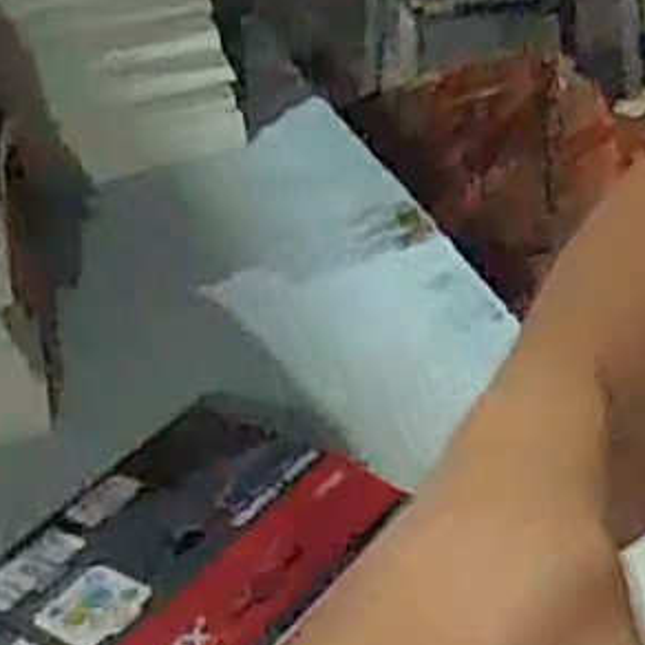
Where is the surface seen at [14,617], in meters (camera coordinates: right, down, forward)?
(-0.087, 0.084, 0.380)

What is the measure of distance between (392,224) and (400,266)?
30 mm

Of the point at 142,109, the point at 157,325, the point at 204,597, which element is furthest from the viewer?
the point at 142,109

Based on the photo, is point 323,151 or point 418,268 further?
point 323,151

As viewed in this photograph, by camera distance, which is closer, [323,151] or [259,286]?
[259,286]

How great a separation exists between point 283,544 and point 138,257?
0.195 metres

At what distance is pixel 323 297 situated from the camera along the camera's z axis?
20.62 inches

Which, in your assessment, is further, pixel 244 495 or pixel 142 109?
pixel 142 109

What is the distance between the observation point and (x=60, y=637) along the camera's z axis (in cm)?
36.8

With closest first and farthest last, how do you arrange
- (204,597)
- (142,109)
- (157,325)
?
(204,597) → (157,325) → (142,109)

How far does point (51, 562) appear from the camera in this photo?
39.5cm

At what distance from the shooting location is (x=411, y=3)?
3.593 feet

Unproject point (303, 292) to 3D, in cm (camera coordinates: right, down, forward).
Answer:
(-0.7, -1.2, 52.5)

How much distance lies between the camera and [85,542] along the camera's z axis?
398 mm

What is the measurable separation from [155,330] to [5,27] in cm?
14.5

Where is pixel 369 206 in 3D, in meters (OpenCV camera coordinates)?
(0.021, -0.050, 0.570)

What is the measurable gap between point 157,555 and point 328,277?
174mm

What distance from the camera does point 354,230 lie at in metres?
0.554

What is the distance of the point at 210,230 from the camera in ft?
1.907

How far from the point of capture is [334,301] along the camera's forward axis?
20.52 inches

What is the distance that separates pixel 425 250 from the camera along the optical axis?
53.6 cm

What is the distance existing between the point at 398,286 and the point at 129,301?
0.104 m

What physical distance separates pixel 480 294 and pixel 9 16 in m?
0.218
